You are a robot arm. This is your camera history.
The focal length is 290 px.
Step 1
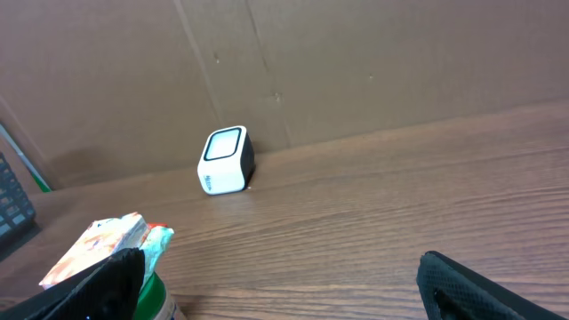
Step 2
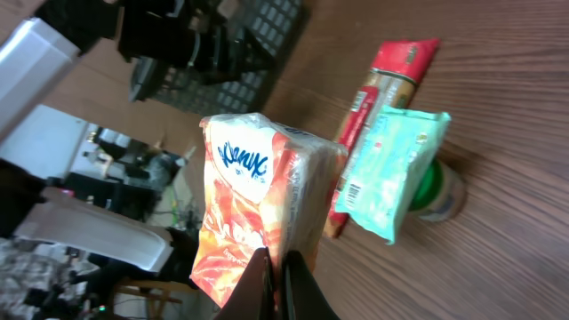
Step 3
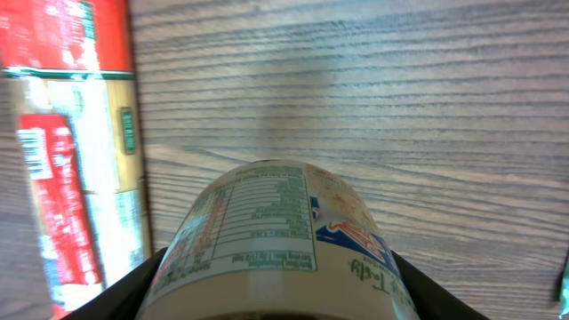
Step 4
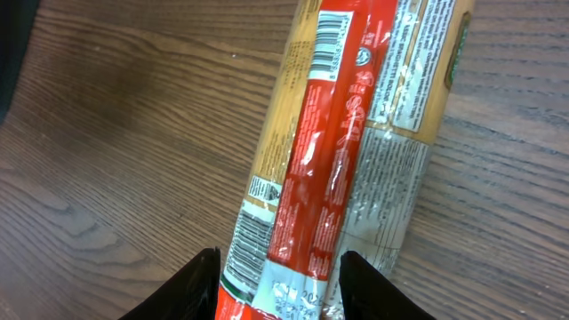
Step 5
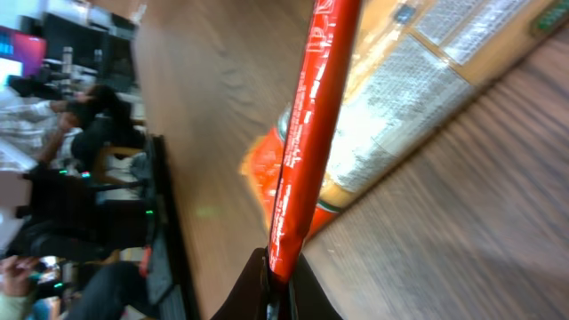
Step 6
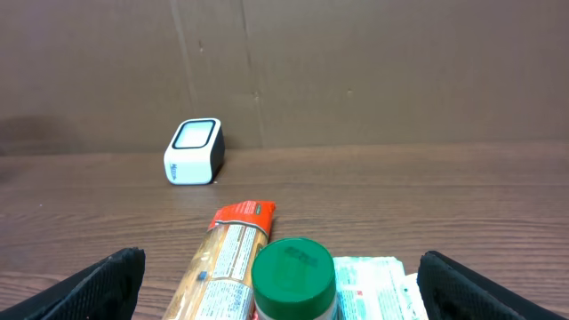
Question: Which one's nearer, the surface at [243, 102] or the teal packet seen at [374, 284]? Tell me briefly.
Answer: The closer one is the teal packet seen at [374, 284].

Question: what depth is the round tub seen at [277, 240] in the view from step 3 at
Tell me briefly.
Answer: 6.4cm.

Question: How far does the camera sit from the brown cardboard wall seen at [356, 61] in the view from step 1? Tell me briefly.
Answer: It's about 54.7cm away.

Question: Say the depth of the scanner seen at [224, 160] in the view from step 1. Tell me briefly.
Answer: 53.1cm, roughly.

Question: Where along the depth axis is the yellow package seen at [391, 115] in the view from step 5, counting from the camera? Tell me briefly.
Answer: The depth is 14.5cm.

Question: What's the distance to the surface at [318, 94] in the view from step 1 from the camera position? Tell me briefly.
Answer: Roughly 59.0cm.

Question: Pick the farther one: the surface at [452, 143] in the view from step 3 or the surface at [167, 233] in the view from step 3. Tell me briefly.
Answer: The surface at [167, 233] in the view from step 3, I'd say.

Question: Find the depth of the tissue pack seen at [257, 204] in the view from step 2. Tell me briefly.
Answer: It's 9.8cm away.

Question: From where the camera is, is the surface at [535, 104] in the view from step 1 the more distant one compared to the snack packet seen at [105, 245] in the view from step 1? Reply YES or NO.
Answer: YES.

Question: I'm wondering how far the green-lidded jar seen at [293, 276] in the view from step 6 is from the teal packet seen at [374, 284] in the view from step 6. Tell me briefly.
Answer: It's about 9.5cm.

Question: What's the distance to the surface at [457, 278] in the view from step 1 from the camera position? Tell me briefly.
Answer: Approximately 7.4cm.

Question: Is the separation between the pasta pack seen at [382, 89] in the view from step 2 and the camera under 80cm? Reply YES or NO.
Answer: YES.

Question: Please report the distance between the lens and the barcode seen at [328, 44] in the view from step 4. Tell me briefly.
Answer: Approximately 12.6cm.

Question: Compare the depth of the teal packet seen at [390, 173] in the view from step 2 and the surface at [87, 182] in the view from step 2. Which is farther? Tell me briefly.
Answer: the surface at [87, 182] in the view from step 2

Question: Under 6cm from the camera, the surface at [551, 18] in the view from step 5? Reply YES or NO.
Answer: NO.

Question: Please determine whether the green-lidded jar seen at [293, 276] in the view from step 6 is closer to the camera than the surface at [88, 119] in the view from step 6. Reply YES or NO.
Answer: YES.

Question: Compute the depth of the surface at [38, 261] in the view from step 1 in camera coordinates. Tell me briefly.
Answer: It's about 52.1cm away.

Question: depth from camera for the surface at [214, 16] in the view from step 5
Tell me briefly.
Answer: Approximately 38.3cm.

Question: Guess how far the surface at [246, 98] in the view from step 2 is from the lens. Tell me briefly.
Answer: I'd say 68.6cm.

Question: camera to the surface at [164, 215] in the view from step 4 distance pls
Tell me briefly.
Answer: I'd say 20.7cm.

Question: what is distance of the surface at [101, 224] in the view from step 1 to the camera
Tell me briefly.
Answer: Somewhere near 27.7cm.

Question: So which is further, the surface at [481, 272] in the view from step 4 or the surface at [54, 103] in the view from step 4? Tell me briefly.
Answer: The surface at [54, 103] in the view from step 4.

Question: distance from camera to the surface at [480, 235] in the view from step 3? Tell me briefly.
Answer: It's 21.7cm away.

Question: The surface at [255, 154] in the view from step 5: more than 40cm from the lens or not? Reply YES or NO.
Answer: NO.

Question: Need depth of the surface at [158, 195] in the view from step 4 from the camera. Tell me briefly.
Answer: Its depth is about 21.1cm.

